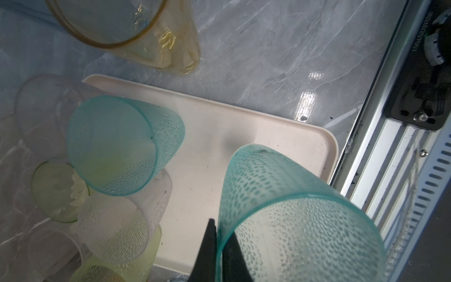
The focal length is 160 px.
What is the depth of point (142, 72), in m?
0.235
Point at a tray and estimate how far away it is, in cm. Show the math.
Pixel: (221, 126)
Edge pixels: (174, 270), (214, 101)
Size in the image = sqrt((214 - 174)^2 + (270 - 101)^2) = 174 px
Real size ≈ 27.5 cm
Depth = focal length * real size / size in the image = 160 * 27.5 / 174 = 25.3 cm
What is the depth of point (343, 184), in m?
0.239
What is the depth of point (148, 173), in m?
0.132
